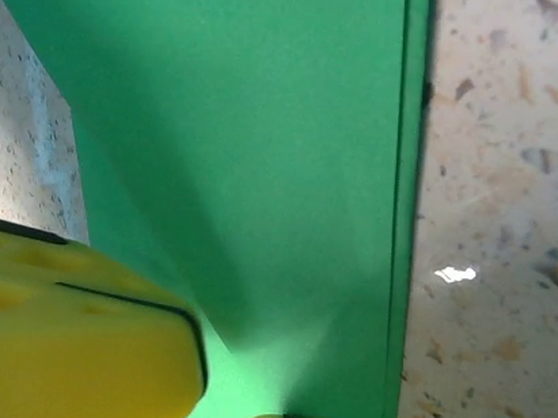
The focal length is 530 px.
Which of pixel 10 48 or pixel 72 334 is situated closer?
pixel 72 334

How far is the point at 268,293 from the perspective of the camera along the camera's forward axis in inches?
3.25

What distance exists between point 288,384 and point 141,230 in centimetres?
4.6

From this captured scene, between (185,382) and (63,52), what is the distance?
0.062 meters

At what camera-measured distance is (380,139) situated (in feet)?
0.203

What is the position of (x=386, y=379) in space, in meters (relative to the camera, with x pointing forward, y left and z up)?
(0.073, -0.015, -0.024)

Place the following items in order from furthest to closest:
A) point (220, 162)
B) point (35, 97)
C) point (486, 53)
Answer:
1. point (35, 97)
2. point (220, 162)
3. point (486, 53)

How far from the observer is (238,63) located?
0.232 ft

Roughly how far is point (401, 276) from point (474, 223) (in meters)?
0.012

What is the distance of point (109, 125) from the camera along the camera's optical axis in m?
0.096

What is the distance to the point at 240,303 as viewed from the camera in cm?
8.8

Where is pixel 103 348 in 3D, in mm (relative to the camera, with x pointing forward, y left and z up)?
(68, 23, -18)

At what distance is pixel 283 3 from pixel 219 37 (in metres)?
0.011

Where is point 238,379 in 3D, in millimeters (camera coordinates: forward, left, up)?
(97, 8, -32)

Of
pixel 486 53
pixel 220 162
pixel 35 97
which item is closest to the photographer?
pixel 486 53

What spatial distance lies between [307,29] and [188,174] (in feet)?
0.106

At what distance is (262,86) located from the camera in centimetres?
6.9

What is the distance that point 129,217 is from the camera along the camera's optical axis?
4.50 inches

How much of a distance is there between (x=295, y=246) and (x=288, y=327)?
0.049 feet

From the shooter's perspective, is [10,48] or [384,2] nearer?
[384,2]

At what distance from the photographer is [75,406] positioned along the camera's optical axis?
66 mm

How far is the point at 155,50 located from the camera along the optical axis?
0.080 meters
